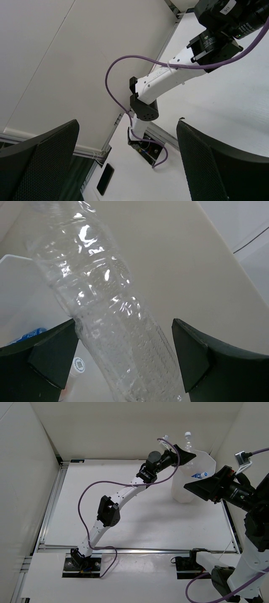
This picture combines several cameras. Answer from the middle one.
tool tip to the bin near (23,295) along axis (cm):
9
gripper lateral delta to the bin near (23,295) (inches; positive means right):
-6
